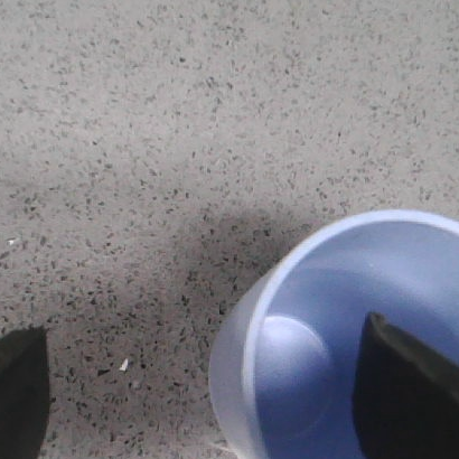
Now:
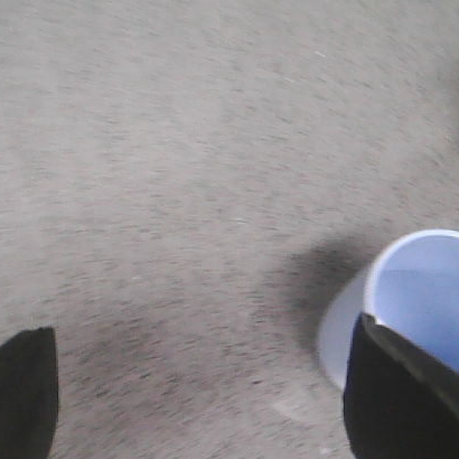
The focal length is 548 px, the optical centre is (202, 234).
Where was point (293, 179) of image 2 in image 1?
out of view
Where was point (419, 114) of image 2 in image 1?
out of view
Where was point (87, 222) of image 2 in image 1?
[404, 106]
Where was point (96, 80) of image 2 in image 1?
out of view
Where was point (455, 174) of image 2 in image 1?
out of view
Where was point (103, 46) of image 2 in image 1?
out of view
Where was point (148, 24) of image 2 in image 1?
out of view
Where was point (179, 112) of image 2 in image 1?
out of view
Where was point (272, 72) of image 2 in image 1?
out of view
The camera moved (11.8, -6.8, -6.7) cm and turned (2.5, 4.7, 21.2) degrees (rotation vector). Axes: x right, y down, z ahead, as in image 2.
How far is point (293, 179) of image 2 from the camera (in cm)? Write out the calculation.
In image 1: out of view, so can't triangulate
Estimated depth ≈ 36.6 cm
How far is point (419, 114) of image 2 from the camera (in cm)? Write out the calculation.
In image 1: out of view, so can't triangulate
Estimated depth ≈ 39.7 cm
